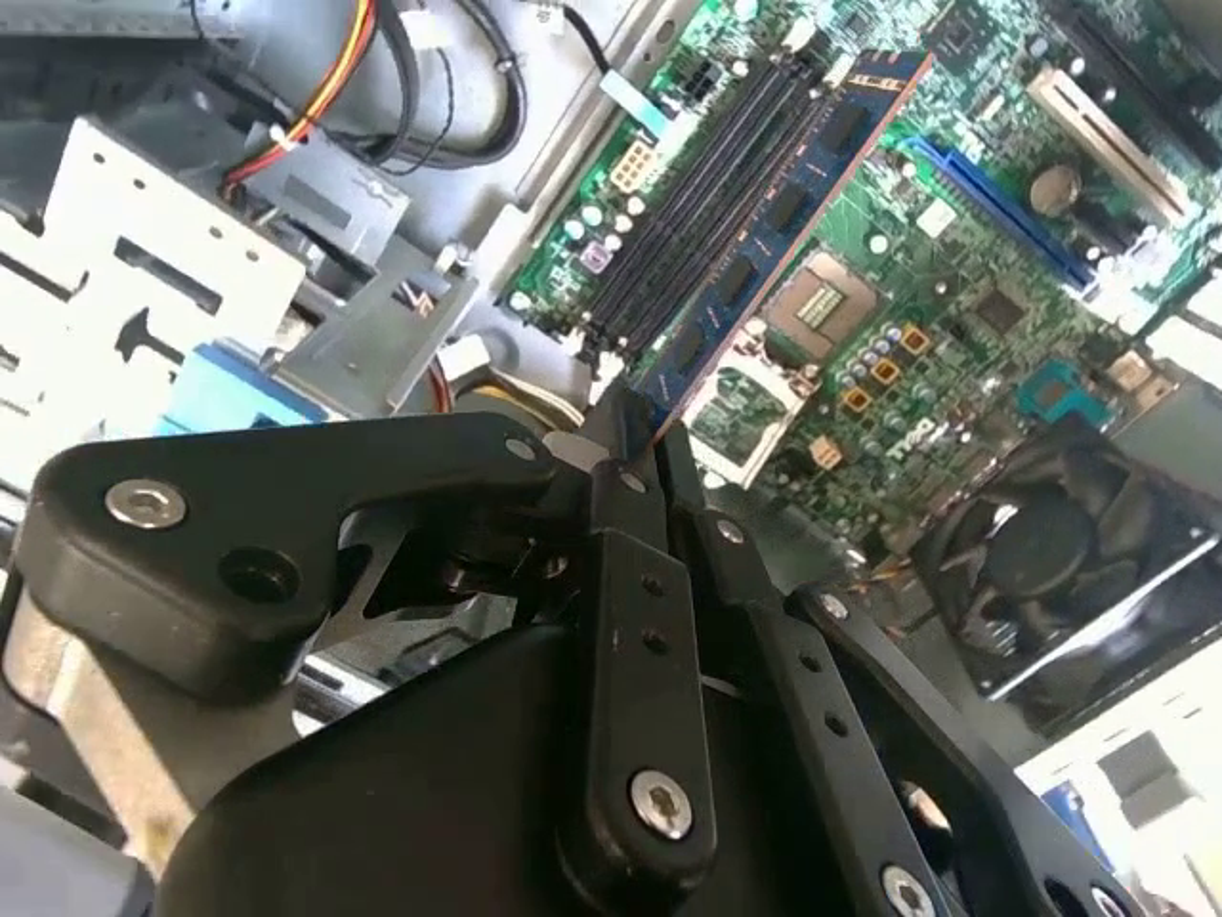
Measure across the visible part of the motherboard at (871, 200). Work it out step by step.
Physical span: about 25.1 cm
Opposite edges: (666, 60), (1160, 397)
Span in pixels = sqrt((1160 - 666)^2 + (397 - 60)^2) = 598 px
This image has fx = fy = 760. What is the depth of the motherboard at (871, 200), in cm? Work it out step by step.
Depth = focal length * physical span / span in pixels = 760 * 25.1 / 598 = 31.9 cm
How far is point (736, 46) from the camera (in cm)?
29.2
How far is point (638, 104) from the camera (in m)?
0.29
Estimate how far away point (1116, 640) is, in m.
0.25
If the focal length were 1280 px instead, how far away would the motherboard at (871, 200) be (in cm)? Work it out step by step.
Depth = focal length * physical span / span in pixels = 1280 * 25.1 / 598 = 53.7 cm
